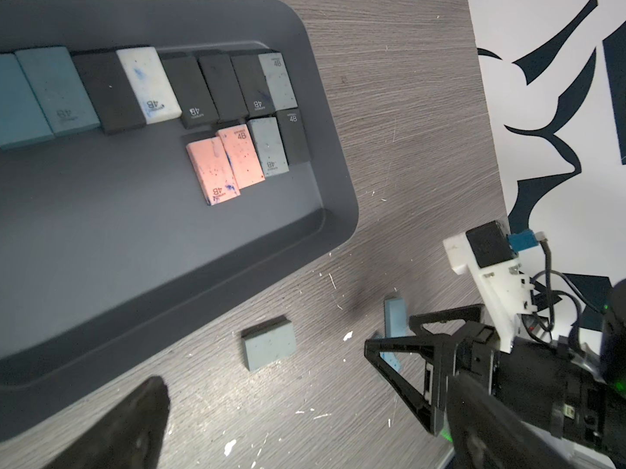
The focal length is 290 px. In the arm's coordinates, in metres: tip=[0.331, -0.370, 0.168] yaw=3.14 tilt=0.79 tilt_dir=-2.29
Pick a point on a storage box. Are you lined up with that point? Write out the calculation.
Storage box: at (57, 259)
Going straight down, the gripper lands at: (209, 330)
Gap right in the picture ~ -0.081 m
Gap up in the picture ~ 0.042 m
Picture right, in the arm's axes = (cos(yaw), sin(yaw)) = (cos(3.14), sin(3.14)) = (-1.000, 0.002)
Picture up, in the arm's axes = (-sin(yaw), cos(yaw)) = (-0.002, -1.000)
Move = gap right * picture right + gap up * picture up = -0.081 * (-1.000, 0.002) + 0.042 * (-0.002, -1.000) = (0.081, -0.042) m
New position = tip + move = (0.331, -0.370) + (0.081, -0.042) = (0.412, -0.412) m
Length of the move = sqrt(0.081**2 + (-0.042)**2) = 0.091 m
Lined up (within 0.02 m)? 0.091 >= 0.02, so no
